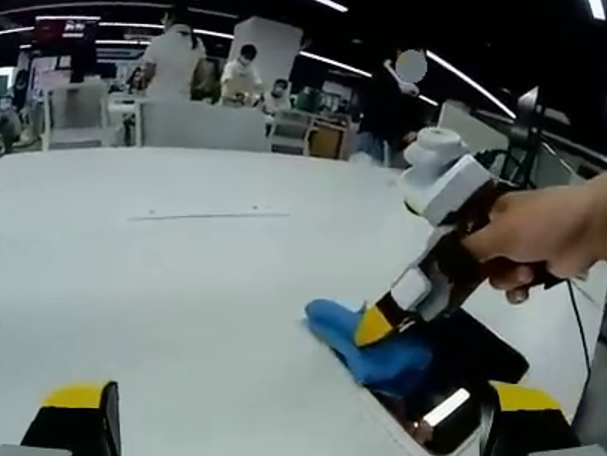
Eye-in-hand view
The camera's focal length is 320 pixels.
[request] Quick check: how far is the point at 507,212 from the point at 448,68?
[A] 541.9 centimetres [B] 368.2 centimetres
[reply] [A]
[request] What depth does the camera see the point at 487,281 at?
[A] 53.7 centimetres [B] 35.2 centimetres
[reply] [A]
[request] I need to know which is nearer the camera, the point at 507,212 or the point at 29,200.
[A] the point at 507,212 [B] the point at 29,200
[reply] [A]
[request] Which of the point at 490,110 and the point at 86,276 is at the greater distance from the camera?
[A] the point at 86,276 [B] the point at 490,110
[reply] [B]
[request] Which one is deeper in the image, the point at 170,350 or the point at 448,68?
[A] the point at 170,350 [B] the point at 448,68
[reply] [B]
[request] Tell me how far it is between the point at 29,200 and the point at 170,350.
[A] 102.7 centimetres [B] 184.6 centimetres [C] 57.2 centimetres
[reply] [C]
